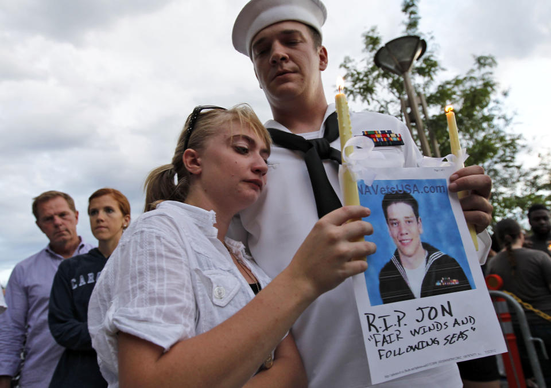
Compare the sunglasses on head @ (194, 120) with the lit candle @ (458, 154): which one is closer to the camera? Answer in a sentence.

Of the sunglasses on head @ (194, 120) and the lit candle @ (458, 154), the one in front from the camera's view is the lit candle.

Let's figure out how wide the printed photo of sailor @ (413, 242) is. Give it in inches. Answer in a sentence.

In reality, the printed photo of sailor @ (413, 242) is 6.3 inches wide.

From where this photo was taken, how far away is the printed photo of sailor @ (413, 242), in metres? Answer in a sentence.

The printed photo of sailor @ (413, 242) is at a depth of 0.732 metres.

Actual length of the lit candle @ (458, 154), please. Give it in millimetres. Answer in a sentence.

The estimate for the length of the lit candle @ (458, 154) is 216 millimetres.

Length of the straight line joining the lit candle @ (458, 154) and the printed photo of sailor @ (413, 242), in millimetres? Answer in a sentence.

Measured in 3D, the distance from the lit candle @ (458, 154) to the printed photo of sailor @ (413, 242) is 162 millimetres.

